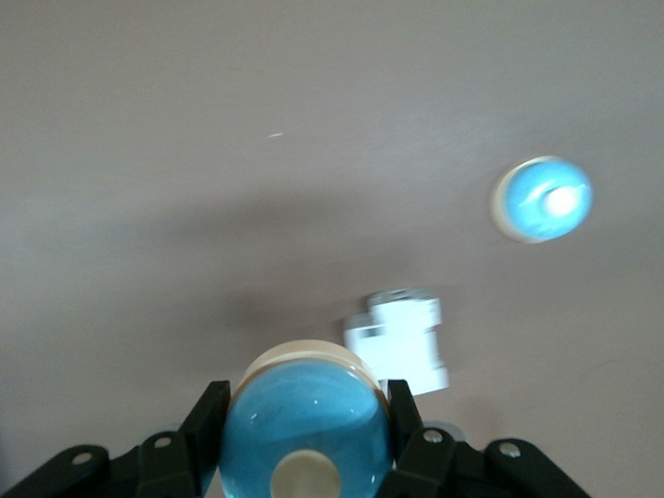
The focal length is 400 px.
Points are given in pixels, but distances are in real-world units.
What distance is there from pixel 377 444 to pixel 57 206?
33.3 centimetres

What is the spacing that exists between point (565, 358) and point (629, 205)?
13.5cm

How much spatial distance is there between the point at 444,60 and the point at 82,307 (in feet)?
1.181

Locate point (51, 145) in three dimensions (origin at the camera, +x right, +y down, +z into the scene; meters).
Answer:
(-0.229, -0.085, 0.321)

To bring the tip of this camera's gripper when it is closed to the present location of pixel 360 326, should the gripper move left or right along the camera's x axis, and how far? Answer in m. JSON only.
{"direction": "right", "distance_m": 0.031}

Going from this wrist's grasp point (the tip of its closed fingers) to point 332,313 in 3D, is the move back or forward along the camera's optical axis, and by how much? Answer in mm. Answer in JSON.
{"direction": "forward", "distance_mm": 175}

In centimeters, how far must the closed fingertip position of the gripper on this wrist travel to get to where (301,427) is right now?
4.6

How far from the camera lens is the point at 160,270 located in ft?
1.104

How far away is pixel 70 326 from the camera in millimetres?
347

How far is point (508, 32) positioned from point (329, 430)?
0.309m

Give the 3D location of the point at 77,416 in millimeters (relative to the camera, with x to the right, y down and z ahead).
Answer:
(-234, 151, 362)

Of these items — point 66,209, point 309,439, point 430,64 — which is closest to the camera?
point 309,439

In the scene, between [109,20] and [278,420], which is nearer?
[278,420]

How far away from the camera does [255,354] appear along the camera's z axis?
347 millimetres

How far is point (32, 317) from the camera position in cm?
34.6

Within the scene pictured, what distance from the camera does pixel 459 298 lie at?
0.333m

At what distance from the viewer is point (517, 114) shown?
0.307m

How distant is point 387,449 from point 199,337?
256 mm

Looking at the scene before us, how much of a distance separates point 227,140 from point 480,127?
7.79 inches

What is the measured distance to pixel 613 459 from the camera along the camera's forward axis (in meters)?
0.353

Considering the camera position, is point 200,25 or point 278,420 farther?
point 200,25

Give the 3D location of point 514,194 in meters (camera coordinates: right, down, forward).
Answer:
(0.132, -0.041, 0.295)

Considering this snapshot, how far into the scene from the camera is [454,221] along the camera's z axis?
322mm

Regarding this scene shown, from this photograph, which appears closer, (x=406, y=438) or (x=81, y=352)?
(x=406, y=438)

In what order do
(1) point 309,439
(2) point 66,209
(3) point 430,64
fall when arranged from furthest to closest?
(2) point 66,209 > (3) point 430,64 > (1) point 309,439

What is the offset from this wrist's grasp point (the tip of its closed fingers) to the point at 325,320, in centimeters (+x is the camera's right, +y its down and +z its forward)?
(0.3, -0.1, 17.6)

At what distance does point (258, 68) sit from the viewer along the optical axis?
1.007 feet
